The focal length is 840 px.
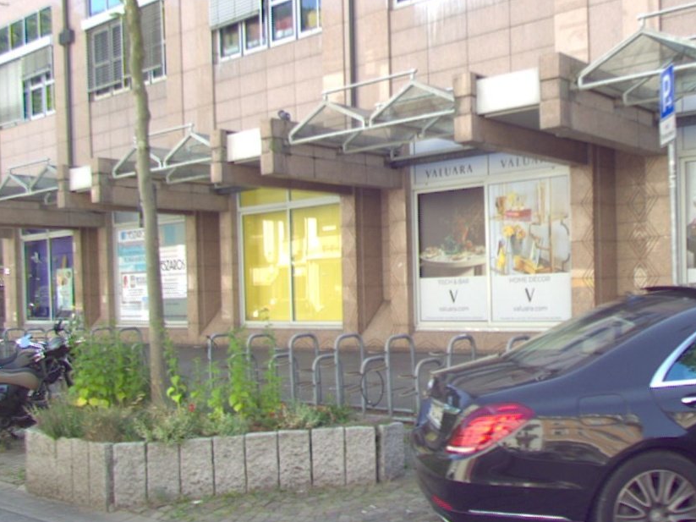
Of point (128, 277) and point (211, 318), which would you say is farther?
point (128, 277)

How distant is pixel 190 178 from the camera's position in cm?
1939

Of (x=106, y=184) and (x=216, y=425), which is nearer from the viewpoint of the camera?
(x=216, y=425)

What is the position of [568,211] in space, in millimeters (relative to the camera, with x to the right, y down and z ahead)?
(3727, -815, 13948)

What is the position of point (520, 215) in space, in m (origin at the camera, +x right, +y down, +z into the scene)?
(3.05, -0.78, 14.66)

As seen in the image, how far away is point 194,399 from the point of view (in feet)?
24.7

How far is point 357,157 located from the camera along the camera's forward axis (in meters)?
15.6

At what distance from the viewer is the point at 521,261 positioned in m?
14.6

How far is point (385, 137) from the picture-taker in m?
16.3

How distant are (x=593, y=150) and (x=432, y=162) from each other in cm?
309

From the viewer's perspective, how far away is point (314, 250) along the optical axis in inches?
758

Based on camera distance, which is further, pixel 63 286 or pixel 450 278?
pixel 63 286

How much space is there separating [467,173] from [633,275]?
3586 mm

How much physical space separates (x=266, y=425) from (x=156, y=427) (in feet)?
2.91

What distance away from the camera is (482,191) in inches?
595

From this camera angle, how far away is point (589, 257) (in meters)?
13.5

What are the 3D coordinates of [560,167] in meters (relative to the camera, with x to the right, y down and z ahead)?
(3.60, -1.54, 14.09)

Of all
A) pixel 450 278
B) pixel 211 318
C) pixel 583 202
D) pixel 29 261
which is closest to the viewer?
pixel 583 202

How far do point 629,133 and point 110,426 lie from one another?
8.18m

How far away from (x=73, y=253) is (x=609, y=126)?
1794cm

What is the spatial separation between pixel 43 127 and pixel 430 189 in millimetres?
14169

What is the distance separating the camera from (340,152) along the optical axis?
15.0 m

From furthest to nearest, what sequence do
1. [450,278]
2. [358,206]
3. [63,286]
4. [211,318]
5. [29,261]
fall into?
[29,261], [63,286], [211,318], [358,206], [450,278]
